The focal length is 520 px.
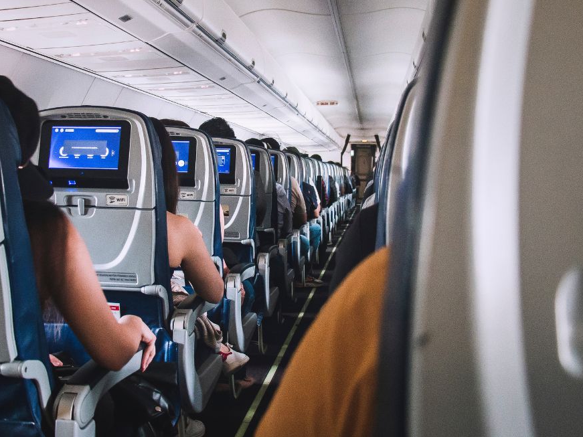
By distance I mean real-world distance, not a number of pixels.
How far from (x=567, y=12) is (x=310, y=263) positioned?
748cm

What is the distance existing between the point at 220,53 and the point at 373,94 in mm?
9156

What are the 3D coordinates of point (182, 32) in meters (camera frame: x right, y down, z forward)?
(-1.25, -2.12, 5.82)

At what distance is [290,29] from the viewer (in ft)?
28.4

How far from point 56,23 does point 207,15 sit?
69.1 inches

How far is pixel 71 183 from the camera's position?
7.95 ft

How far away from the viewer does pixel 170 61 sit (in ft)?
22.8

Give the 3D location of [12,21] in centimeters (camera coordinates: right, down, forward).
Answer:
(-266, -188, 477)

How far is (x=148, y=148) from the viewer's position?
232 cm

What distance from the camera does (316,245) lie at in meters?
8.61

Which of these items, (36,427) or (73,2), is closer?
(36,427)

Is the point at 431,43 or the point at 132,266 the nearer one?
the point at 431,43

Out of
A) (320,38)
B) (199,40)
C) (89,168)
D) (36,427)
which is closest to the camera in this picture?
(36,427)

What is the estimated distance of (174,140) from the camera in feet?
11.6

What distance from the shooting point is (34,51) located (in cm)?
593

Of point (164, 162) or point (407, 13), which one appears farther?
point (407, 13)

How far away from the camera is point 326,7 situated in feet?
24.1

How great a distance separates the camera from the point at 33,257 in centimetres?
150

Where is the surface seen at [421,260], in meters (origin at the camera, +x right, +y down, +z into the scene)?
(0.12, 0.04, 0.50)

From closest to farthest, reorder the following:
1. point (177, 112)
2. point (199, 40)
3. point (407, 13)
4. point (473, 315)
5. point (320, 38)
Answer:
point (473, 315) < point (199, 40) < point (407, 13) < point (320, 38) < point (177, 112)

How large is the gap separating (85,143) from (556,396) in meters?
2.32

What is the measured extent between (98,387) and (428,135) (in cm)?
151

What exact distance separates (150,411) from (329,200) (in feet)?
36.2
